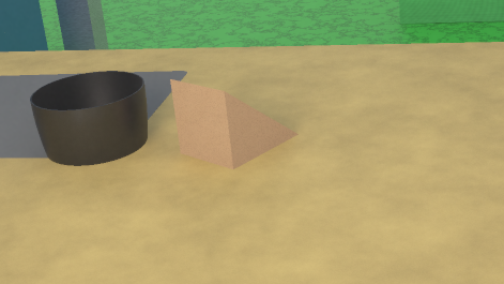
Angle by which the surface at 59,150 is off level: 82°
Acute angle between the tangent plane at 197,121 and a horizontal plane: 90°
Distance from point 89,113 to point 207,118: 10.5cm
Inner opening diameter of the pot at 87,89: 10.4cm
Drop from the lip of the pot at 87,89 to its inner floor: 5.3cm
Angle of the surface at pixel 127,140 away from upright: 8°
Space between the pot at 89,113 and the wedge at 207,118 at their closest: 3.9cm
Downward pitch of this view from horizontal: 23°
